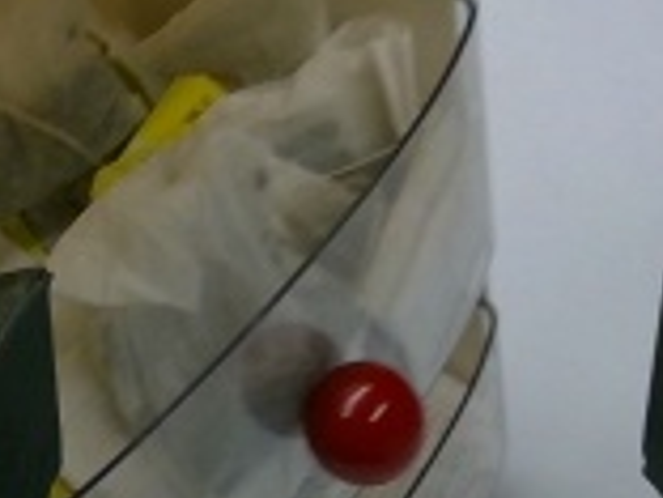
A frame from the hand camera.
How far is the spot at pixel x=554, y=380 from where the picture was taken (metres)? 0.289 metres.
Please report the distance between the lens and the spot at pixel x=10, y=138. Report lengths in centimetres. 15.8 centimetres.
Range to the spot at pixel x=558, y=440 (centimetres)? 27.6 centimetres.
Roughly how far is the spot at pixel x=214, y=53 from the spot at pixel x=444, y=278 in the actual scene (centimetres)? 5.7 centimetres.
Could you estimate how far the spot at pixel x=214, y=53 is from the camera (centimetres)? 16.4 centimetres.
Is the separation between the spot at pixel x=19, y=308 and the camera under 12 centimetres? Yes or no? Yes.
